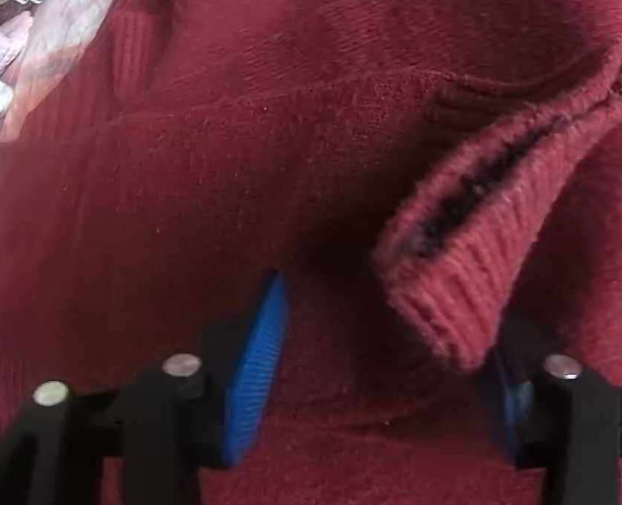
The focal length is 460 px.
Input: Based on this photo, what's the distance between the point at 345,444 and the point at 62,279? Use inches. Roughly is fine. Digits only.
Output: 7
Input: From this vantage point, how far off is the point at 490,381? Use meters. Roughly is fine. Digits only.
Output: 0.09
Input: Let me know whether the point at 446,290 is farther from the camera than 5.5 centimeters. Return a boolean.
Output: true
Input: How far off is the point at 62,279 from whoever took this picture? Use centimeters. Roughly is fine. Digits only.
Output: 24
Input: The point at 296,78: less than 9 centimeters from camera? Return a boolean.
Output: false
